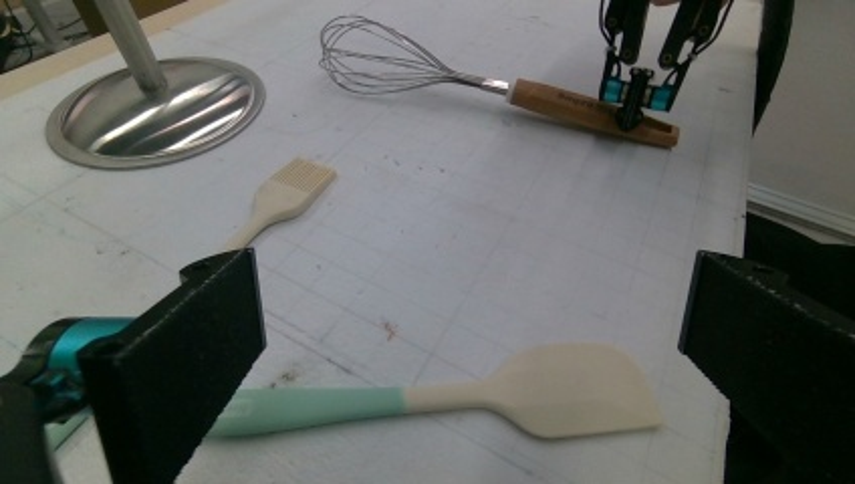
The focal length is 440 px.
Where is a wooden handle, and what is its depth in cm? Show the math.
Location: (571, 107)
Endpoints: (512, 90), (677, 139)
Apparent size = √((677 - 512)² + (139 - 90)²) = 172 px
True size ≈ 11.8 cm
Distance from the camera = focal length · true size / apparent size = 440 · 11.8 / 172 = 30.2 cm
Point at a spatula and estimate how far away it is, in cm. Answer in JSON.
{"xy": [287, 194], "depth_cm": 25.9}
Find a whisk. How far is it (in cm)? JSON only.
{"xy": [376, 61], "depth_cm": 38.2}
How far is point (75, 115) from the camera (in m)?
0.31
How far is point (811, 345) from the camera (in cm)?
6.7
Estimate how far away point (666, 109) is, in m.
0.28
